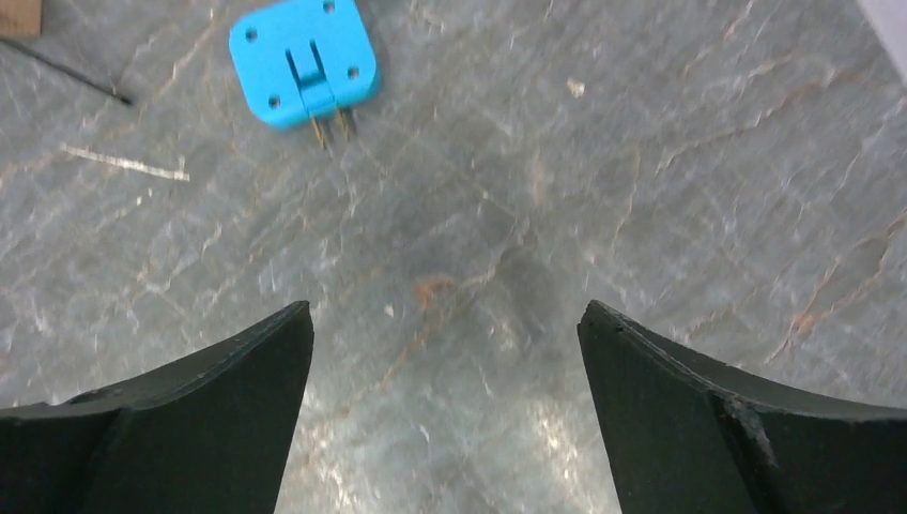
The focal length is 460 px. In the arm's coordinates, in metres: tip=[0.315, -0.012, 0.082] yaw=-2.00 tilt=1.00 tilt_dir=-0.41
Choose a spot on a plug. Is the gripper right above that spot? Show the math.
Plug: pixel (301, 45)
Where the gripper would land: (452, 309)
Error right in the image ≈ -0.071 m
Error up in the image ≈ 0.126 m
Image right, in the arm's axes = (cos(yaw), sin(yaw)) = (cos(-2.00), sin(-2.00)) = (-0.416, -0.909)
Image up, in the arm's axes = (-sin(yaw), cos(yaw)) = (0.909, -0.416)
Move = error right · image right + error up · image up = -0.071 · (-0.416, -0.909) + 0.126 · (0.909, -0.416) = (0.144, 0.012) m
Target = tip + move = (0.315, -0.012) + (0.144, 0.012) = (0.459, 0.000) m
Length of the move = √(0.144² + 0.012²) = 0.144 m
Lined up (within 0.02 m)? 0.144 ≥ 0.02, so no
